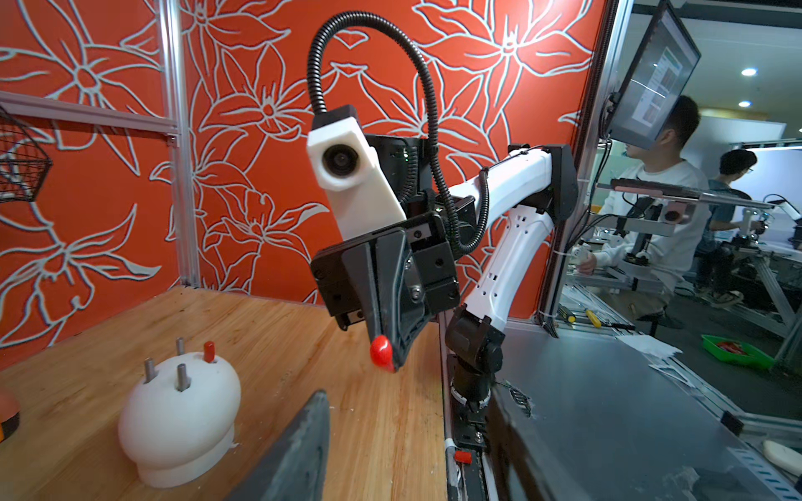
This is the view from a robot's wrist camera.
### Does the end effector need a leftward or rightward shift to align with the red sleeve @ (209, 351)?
Left.

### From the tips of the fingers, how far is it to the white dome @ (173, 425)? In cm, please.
35.6 cm.

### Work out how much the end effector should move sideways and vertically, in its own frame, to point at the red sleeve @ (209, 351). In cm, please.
24.6 cm to the left / 18.5 cm down.

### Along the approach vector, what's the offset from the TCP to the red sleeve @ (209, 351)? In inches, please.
7.6 in.

